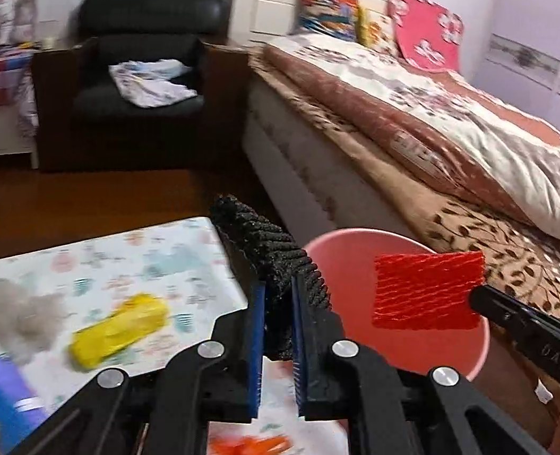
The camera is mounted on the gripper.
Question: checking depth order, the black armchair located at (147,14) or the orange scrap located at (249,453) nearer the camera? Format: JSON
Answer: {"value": "orange scrap"}

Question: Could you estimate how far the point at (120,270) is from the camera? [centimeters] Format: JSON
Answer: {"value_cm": 30.8}

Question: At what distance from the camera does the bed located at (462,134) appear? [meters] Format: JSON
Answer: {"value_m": 0.553}

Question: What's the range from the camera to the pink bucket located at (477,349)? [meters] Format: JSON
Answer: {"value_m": 0.271}

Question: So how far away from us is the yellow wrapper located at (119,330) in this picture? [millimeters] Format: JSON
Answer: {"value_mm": 237}

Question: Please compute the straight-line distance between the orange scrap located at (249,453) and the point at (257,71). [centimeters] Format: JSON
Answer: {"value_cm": 125.5}

